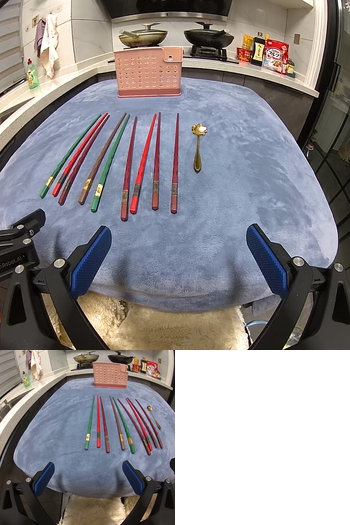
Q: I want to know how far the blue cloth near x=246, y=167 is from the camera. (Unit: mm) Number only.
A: 243
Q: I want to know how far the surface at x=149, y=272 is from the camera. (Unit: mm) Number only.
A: 140
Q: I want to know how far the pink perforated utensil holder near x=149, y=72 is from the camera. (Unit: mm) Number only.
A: 383
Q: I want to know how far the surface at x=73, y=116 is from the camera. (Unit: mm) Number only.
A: 365
